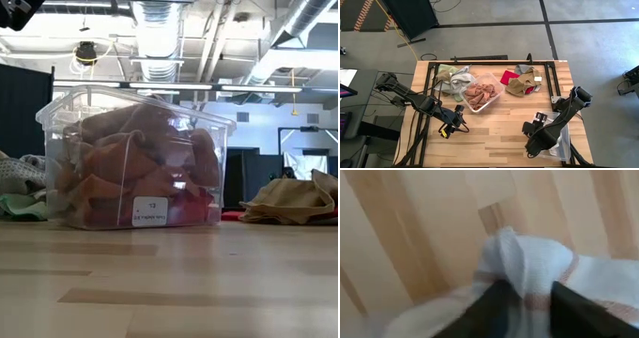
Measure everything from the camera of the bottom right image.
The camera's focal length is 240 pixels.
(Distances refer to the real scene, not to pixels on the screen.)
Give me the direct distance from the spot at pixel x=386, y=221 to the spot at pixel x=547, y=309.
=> Roughly 17.6 cm in a straight line.
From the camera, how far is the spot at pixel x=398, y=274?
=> It's about 23.0 cm away.
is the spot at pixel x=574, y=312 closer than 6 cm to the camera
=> Nope
